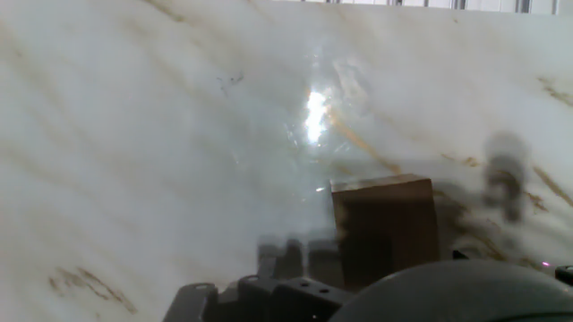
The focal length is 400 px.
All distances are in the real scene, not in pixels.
Can you measure the point at x=74, y=306 to the point at x=98, y=300? A rough figure will do.
2 centimetres
In the actual world, the point at x=344, y=271 is how far from the point at x=230, y=70?
A) 17 centimetres
B) 39 centimetres
C) 26 centimetres
A)
Verify: the point at x=98, y=300 has smaller depth from the camera than the point at x=344, y=271.
A) Yes
B) No
B)
Compute the depth of the point at x=253, y=24 in camera coordinates.
A) 49 centimetres
B) 19 centimetres
C) 12 centimetres
D) 31 centimetres
D)
